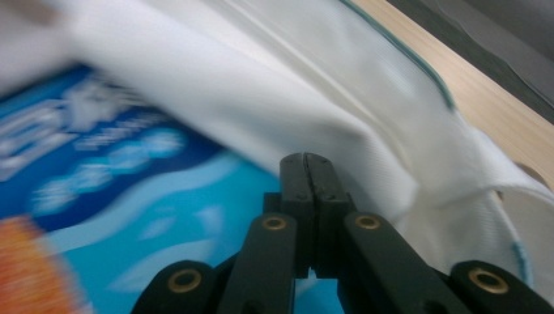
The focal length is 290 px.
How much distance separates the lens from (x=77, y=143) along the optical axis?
12.7 centimetres

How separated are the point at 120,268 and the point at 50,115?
0.09 metres

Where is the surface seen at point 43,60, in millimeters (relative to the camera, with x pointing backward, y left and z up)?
(-154, 127, 52)

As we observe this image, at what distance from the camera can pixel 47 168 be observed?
121mm

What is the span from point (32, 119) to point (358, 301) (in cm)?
16.7

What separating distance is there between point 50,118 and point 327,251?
14.6 cm

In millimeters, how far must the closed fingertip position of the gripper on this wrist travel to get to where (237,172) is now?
27

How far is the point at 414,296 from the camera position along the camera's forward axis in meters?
0.05

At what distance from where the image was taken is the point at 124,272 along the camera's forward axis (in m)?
0.10

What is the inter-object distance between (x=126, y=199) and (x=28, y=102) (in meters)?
0.09

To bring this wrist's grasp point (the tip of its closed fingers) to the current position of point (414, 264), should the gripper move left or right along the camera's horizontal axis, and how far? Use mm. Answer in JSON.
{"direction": "right", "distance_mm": 18}

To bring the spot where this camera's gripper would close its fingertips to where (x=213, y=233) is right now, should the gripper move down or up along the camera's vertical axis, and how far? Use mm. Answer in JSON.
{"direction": "down", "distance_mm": 23}

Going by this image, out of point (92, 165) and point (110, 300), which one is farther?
point (92, 165)

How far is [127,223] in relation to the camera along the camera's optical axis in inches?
4.22

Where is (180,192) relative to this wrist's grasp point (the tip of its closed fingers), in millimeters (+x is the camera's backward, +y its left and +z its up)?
(-4, 48, -8)

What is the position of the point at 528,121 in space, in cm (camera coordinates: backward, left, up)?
(-26.3, -23.5, 3.3)

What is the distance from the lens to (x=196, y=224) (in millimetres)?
109

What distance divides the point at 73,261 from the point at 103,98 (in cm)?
7.9

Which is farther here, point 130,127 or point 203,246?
point 130,127

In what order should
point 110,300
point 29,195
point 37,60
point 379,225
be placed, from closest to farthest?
1. point 379,225
2. point 110,300
3. point 29,195
4. point 37,60

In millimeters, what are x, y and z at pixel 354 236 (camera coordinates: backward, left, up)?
(-63, -17, -18)

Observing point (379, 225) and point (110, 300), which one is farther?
point (110, 300)

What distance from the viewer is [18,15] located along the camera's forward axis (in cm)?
14.8

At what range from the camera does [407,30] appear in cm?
30.1

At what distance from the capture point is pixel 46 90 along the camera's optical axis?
0.496 feet

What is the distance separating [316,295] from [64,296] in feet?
0.28

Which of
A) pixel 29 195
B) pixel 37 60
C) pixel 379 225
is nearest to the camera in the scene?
pixel 379 225
